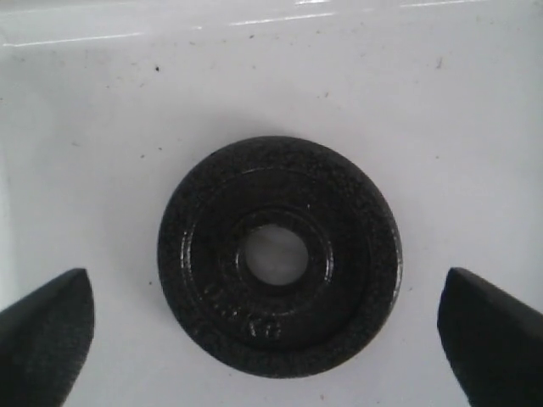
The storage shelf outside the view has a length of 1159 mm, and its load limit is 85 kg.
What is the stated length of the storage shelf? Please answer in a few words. It is 1159 mm.
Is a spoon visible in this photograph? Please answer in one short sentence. No, there is no spoon visible in the photograph.
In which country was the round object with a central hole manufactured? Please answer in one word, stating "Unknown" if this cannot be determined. Unknown
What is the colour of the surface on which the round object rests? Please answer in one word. White
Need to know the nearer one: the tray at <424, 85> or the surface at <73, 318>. The surface at <73, 318> is closer to the camera.
